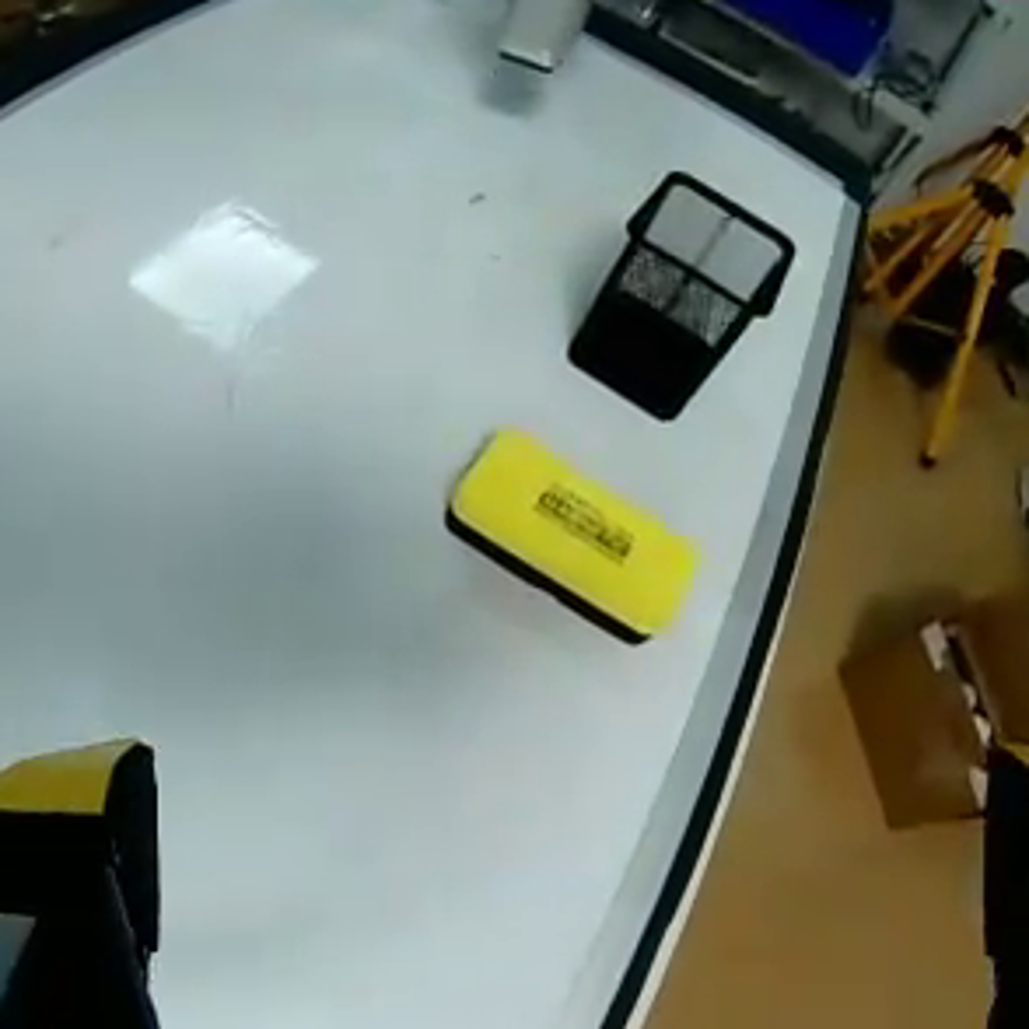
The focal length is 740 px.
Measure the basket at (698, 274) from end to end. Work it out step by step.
Physical span ≈ 12.0 cm
Edges: (621, 391), (737, 208)
Span in pixels = √((737 - 621)² + (391 - 208)²) = 217 px
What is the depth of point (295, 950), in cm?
20.8
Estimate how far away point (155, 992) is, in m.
0.178
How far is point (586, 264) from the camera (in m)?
0.460
